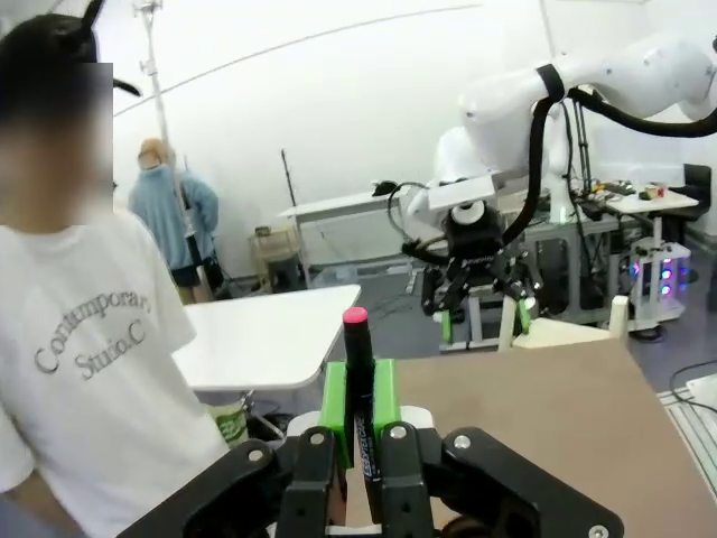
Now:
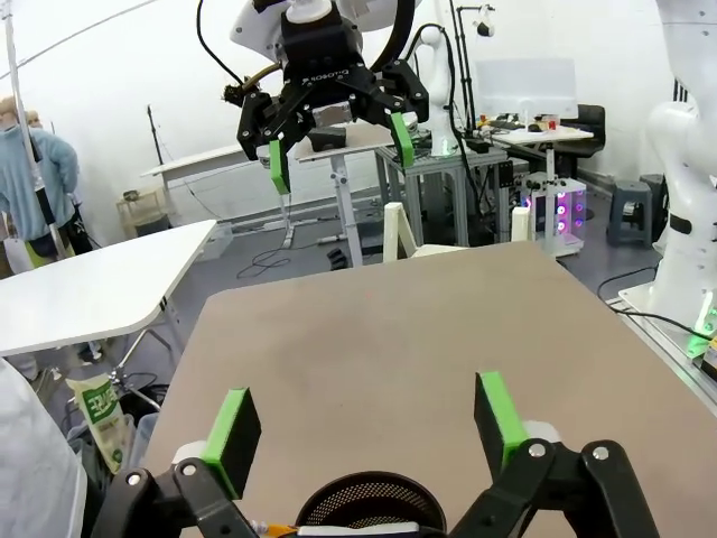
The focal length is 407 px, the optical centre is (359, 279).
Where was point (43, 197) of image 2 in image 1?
[192, 243]
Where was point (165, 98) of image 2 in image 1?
[300, 141]
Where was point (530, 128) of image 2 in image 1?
[640, 195]
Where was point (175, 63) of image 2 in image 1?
[306, 110]
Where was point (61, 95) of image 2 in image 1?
[194, 131]
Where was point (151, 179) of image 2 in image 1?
[284, 220]
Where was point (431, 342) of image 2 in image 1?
[526, 426]
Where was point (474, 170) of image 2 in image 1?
[588, 237]
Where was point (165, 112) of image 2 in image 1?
[299, 155]
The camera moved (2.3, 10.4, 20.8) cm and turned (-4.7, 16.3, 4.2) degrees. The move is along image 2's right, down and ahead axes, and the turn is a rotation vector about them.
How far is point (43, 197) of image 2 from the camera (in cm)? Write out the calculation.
In image 1: (192, 243)
Lens distortion: too large to triangulate
Depth ≈ 127.3 cm
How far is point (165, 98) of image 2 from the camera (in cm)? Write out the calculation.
In image 1: (300, 141)
Lens distortion: too large to triangulate
Depth ≈ 325.2 cm
